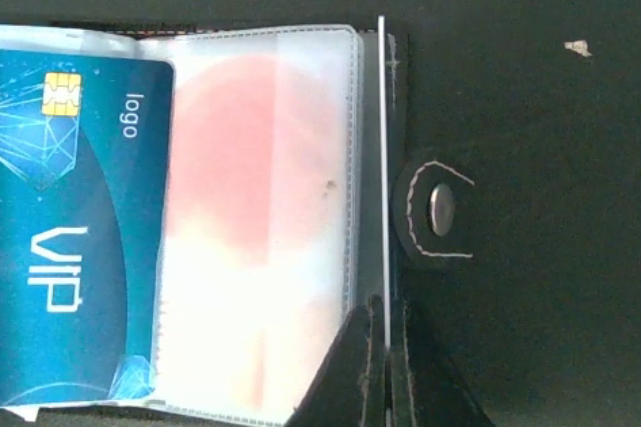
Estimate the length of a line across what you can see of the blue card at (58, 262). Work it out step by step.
Actual size ≈ 8.3 cm
Edge pixels: (58, 56), (58, 401)
Size in pixels = 401 - 56 = 345 px
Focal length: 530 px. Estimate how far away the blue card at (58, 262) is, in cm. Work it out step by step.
Depth = focal length · actual size / size in pixels = 530 · 8.3 / 345 = 12.8 cm
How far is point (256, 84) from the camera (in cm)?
13.2
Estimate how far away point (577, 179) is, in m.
0.132
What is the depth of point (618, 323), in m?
0.127
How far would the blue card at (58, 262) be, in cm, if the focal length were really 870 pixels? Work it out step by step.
Depth = focal length · actual size / size in pixels = 870 · 8.3 / 345 = 20.9 cm
